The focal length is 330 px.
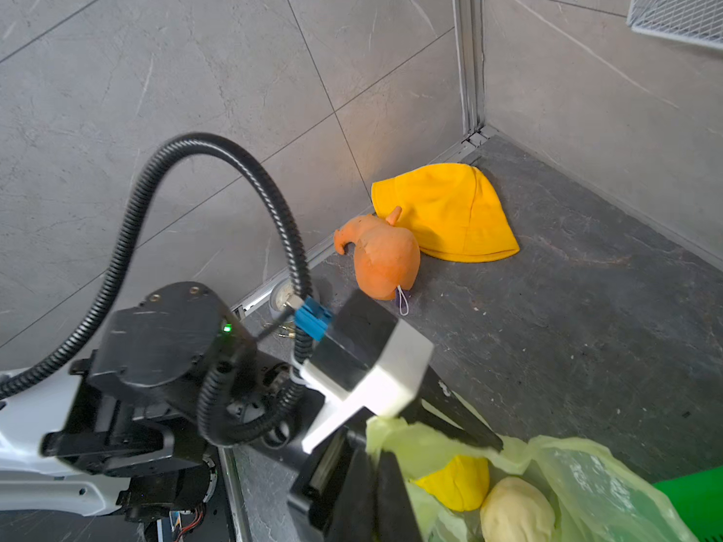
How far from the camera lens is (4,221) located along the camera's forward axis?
464mm

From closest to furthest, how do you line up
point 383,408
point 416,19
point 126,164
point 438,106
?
point 383,408 → point 126,164 → point 416,19 → point 438,106

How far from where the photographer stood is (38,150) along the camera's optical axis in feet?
1.428

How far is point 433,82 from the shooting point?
628 mm

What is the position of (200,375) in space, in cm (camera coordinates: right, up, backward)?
(-8.1, -4.9, -17.1)

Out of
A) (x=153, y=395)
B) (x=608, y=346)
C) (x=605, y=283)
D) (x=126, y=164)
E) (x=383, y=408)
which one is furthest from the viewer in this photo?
(x=126, y=164)

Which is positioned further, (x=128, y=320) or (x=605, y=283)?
(x=605, y=283)

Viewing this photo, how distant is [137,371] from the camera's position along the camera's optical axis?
170mm

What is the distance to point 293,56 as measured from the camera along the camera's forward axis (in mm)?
498

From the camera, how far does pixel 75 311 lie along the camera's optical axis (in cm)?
58.3

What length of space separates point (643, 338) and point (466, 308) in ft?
0.735

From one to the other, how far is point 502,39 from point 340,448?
2.091 ft

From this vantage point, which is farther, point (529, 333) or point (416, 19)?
point (416, 19)

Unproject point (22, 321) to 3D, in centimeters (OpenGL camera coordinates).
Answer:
(-53.6, -7.6, -55.5)

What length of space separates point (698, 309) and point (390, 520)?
0.528 m

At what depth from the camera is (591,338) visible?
1.353 ft

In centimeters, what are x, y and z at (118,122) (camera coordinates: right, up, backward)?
(-31.5, 18.1, -45.4)

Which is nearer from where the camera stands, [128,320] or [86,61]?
[128,320]

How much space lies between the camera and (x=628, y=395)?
14.52 inches

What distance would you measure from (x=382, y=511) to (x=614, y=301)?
49.3 cm

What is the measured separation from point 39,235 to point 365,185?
20.45 inches

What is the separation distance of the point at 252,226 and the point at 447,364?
424 mm

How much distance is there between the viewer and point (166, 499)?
0.398 meters
